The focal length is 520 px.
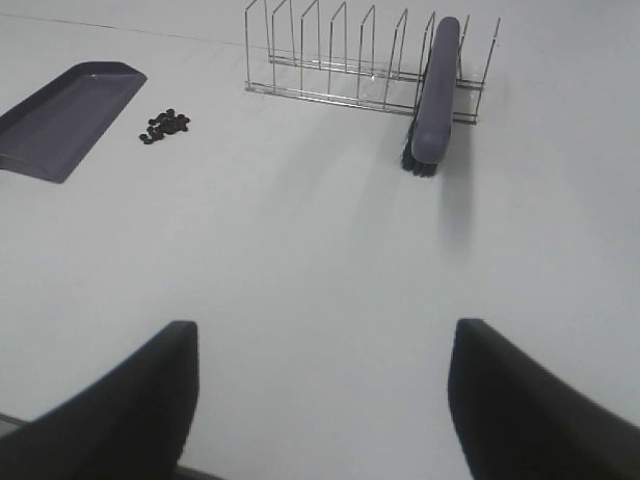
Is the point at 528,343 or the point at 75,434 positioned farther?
the point at 528,343

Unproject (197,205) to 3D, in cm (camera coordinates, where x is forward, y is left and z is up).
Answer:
(52.2, 12.2, 3.5)

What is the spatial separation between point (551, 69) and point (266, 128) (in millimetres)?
408

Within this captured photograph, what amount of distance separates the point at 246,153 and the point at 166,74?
0.21 metres

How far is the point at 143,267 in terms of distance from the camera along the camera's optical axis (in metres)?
0.47

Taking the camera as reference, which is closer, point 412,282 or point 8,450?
point 8,450

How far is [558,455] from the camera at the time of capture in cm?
7.4

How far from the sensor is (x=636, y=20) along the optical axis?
2.654 ft

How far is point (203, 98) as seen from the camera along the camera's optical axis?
2.148 feet

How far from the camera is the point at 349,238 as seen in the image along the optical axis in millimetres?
493

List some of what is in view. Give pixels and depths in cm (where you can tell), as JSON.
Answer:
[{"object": "beans", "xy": [166, 126], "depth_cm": 60.9}, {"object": "brush", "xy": [432, 92], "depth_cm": 47.0}, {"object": "wire rack", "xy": [356, 58]}, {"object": "dustpan", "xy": [55, 118], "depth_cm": 61.3}]

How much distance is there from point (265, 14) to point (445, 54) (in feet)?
1.07

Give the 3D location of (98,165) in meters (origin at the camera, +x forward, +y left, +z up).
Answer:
(0.560, 0.237, 0.080)

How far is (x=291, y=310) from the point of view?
17.24 inches

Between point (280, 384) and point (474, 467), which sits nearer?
point (474, 467)

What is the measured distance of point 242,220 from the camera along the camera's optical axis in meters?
0.51

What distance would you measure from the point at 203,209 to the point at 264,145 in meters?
0.12

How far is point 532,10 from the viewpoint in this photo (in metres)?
0.83
